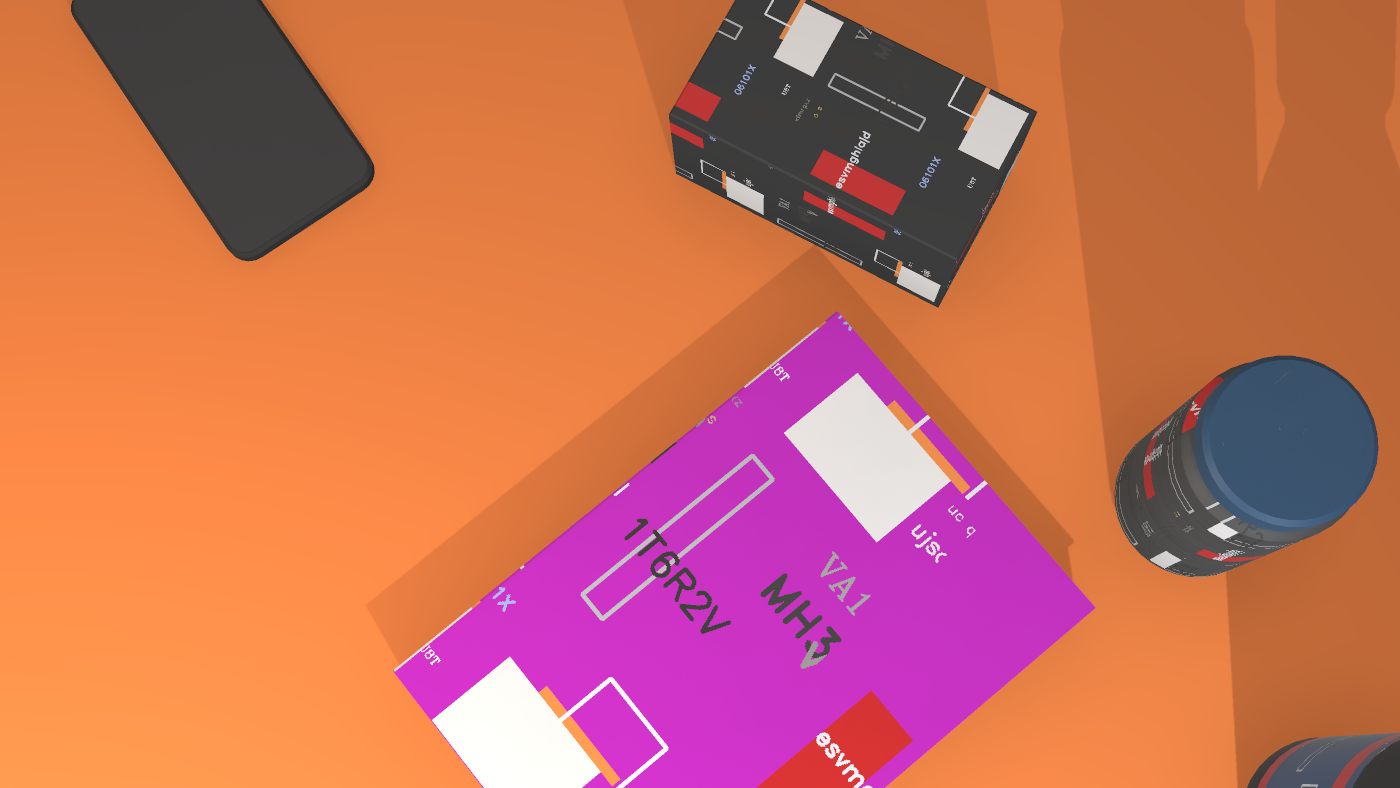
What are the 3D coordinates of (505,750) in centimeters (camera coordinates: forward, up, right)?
(67.2, -13.7, -7.5)

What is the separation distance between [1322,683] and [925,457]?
182 mm

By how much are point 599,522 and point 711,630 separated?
6.1cm

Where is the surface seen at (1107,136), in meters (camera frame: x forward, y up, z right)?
(0.743, 0.110, 0.174)

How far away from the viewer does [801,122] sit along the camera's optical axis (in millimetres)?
674

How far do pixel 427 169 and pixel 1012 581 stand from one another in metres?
0.301

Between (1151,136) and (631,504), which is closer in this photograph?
(631,504)

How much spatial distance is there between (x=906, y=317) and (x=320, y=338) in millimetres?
246

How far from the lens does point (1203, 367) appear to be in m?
0.721

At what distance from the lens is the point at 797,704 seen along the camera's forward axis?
0.673 m

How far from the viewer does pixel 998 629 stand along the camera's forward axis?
67.7cm

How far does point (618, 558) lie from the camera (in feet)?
2.253

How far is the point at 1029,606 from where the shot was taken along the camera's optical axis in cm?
67.8

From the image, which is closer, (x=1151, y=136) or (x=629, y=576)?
(x=629, y=576)

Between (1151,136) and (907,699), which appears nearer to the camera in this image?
(907,699)

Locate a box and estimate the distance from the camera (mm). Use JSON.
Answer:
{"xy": [847, 140], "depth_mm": 672}

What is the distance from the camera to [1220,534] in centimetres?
60.4

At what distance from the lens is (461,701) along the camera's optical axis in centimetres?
67.7
